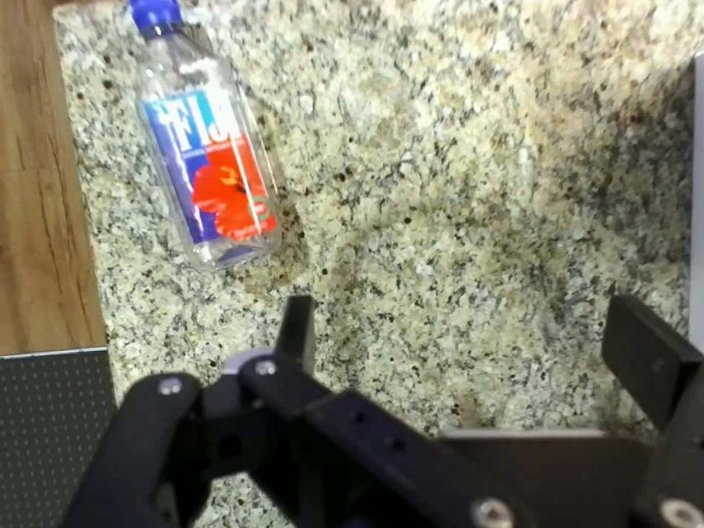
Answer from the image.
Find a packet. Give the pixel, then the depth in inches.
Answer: I can't spot any packet.
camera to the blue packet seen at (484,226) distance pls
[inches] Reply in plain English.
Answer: I can't find the blue packet in this picture.
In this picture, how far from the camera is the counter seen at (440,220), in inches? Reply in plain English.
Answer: The depth of the counter seen at (440,220) is 16.2 inches.
